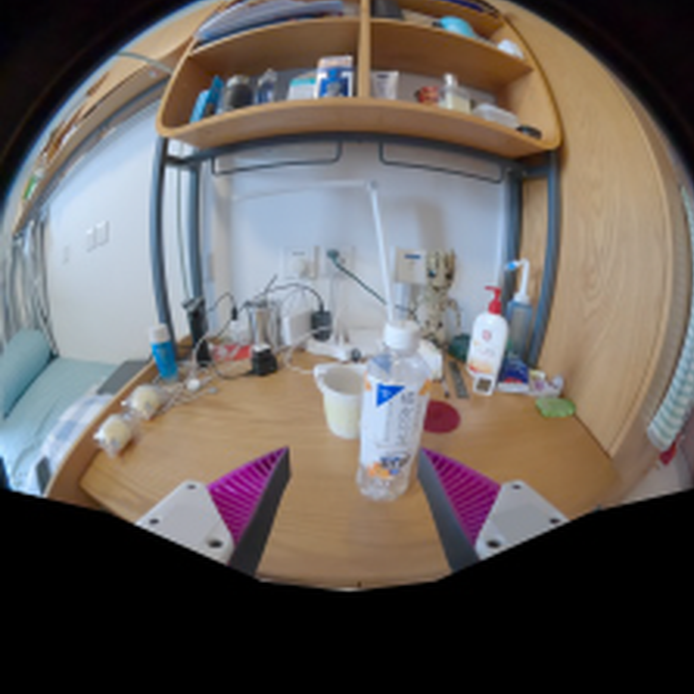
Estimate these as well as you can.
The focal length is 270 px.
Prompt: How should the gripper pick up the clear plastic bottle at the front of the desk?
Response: Grip it around the middle of its body, gently enough not to crush the thin plastic.

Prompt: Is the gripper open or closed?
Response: Open

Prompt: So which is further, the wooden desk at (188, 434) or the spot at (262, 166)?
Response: The spot at (262, 166) is the more distant one.

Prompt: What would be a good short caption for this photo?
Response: Gripper facing a cluttered desk

